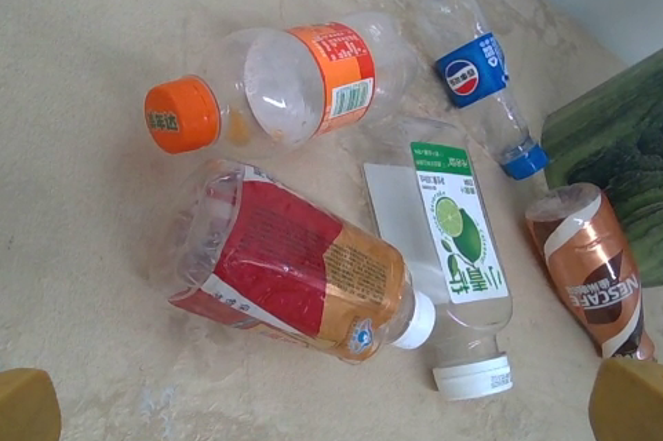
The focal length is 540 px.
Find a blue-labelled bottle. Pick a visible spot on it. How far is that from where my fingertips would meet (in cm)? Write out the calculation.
Where the fingertips would meet: pixel (318, 386), depth ≈ 9.4 cm
Blue-labelled bottle: pixel (455, 35), depth ≈ 40.2 cm
Ahead = object depth − fingertip depth = 40.2 − 9.4 = 30.8 cm
Right of the fingertips ≈ 10.5 cm
Down from the fingertips ≈ -15.1 cm
Total distance = √(ahead² + right² + down²) = √(30.8² + 10.5² + (-15.1)²) = 35.9 cm
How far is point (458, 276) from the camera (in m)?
0.286
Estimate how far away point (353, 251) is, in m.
0.225
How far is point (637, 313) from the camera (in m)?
0.387
